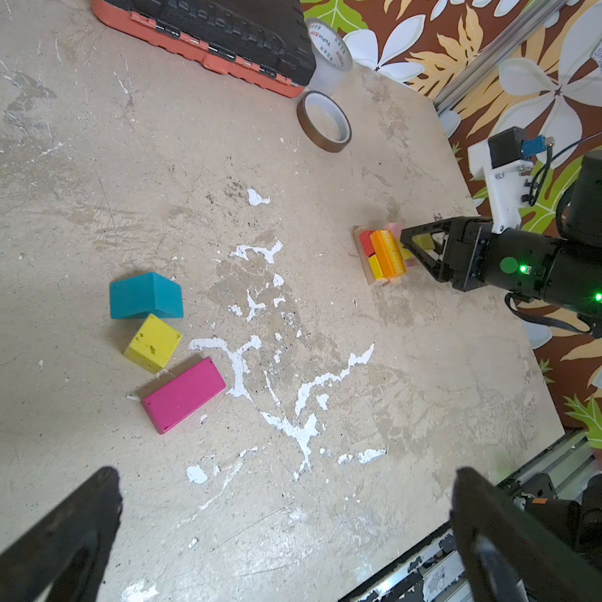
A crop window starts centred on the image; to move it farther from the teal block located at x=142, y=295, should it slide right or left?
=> right
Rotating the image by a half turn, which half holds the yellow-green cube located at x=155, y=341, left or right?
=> right
